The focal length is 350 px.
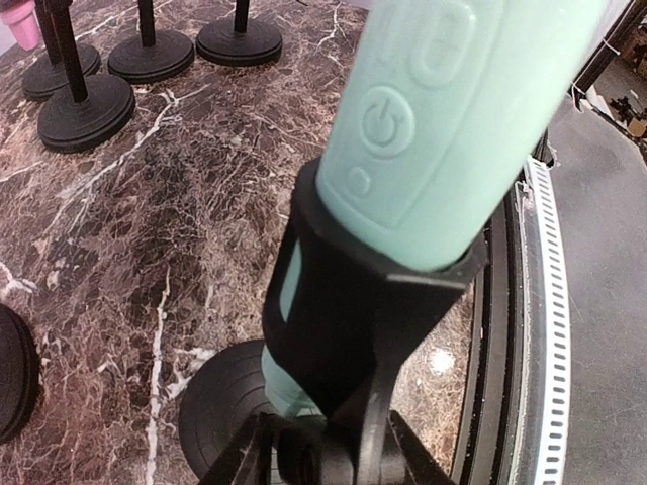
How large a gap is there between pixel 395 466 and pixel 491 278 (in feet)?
0.888

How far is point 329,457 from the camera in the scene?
0.201 feet

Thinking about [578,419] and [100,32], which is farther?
[100,32]

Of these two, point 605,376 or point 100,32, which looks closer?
point 605,376

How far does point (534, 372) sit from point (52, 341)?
0.388 meters

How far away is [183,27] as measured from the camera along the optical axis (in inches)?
15.66

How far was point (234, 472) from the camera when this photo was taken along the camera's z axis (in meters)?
0.062

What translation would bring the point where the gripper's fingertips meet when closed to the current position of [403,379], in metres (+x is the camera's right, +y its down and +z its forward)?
(0.062, 0.044, 0.141)

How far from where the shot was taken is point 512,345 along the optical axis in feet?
0.859

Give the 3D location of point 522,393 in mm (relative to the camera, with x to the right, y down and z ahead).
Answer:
(174, 126, 238)

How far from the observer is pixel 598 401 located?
24.4 cm

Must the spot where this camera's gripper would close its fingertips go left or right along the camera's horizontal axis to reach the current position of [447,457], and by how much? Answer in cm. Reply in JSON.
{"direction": "right", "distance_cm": 9.4}

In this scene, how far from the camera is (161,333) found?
0.709 ft

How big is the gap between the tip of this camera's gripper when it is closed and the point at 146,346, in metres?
0.166

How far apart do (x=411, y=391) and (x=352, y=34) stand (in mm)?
479

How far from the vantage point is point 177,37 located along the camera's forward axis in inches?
13.99

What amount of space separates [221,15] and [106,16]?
0.635ft

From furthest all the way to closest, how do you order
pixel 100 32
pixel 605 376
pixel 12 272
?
pixel 100 32 > pixel 605 376 > pixel 12 272

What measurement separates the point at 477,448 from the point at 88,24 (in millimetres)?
704

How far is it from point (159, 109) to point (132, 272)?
0.590 ft

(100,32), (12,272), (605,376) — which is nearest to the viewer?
(12,272)

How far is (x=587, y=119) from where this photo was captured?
531mm

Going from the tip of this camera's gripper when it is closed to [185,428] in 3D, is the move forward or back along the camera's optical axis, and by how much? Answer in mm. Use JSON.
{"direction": "forward", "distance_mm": 82}

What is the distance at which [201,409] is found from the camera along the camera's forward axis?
0.591ft

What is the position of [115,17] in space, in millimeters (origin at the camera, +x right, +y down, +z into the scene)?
(-309, -351, 397)

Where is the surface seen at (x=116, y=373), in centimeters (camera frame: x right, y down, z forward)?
(-13.3, 8.7, 19.6)

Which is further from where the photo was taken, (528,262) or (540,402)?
(528,262)
